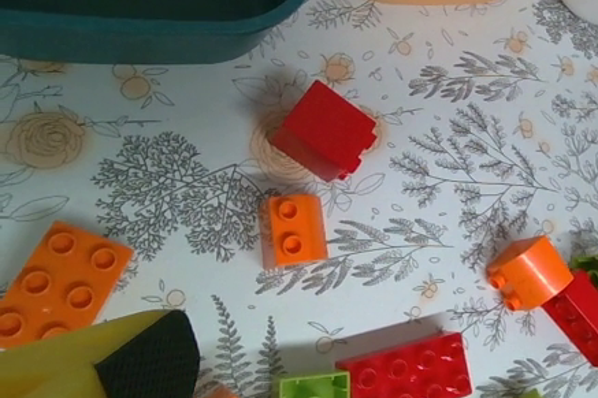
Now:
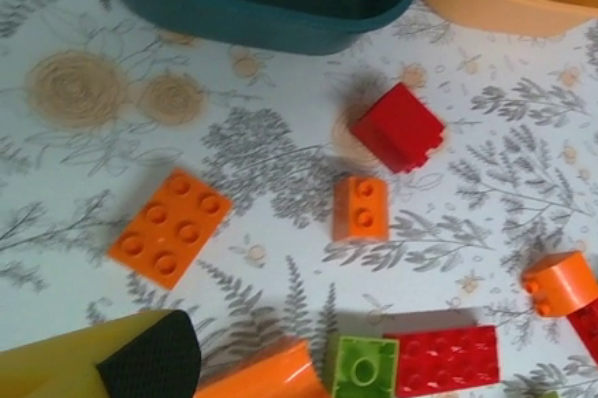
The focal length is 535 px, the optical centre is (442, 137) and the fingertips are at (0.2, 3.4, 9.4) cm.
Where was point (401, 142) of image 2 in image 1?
[327, 149]
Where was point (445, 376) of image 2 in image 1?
out of view
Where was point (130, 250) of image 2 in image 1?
[6, 330]
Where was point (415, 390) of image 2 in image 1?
out of view
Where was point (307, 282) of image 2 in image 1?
[240, 320]
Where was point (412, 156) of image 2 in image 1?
[342, 162]
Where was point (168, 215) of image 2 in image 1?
[51, 279]
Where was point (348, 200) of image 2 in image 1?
[271, 224]
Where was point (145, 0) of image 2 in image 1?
out of view
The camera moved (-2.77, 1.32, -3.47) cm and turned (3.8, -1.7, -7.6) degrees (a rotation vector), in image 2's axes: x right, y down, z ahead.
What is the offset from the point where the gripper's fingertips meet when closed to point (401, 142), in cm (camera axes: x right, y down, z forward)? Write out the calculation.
Same point in image 1: (327, 149)
Lens distortion: small
Corrected for the turn = (327, 149) rotated by (-3.8, 1.7, 7.6) degrees = (340, 170)
Disparity in x = 340 - 401 = -61 px
Pixels from centre = 340 - 442 = -102 px
Depth = (focal length × move right - pixels from centre × move ahead) / disparity = (535 × (-2.77) - (-102) × (-3.47)) / (-61) = (-1481.95 - 353.94) / (-61) = -1835.89 / (-61) = 30.1 cm
Right of the camera = (x - centre x) × depth / focal length = (401 - 442) × 30.1 / 535 = -2.3 cm
Down from the camera = (y - centre y) × depth / focal length = (142 - 137) × 30.1 / 535 = 0.3 cm
From the fingertips = (right, down, depth) - fingertips = (-2.3, 0.3, 30.1) - (0.2, 3.4, 9.4) = (-2.5, -3.1, 20.7) cm
Between the fingers? no
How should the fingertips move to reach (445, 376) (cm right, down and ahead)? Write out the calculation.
Same point in image 1: out of view, so can't triangulate
Depth ≈ 28.0 cm
Right of the camera = (x - centre x) × depth / focal length = (445 - 442) × 28.0 / 535 = 0.2 cm
Down from the camera = (y - centre y) × depth / focal length = (376 - 137) × 28.0 / 535 = 12.5 cm
From the fingertips = (right, down, depth) - fingertips = (0.2, 12.5, 28.0) - (0.2, 3.4, 9.4) = (0.0, 9.1, 18.6) cm
Between the fingers? no
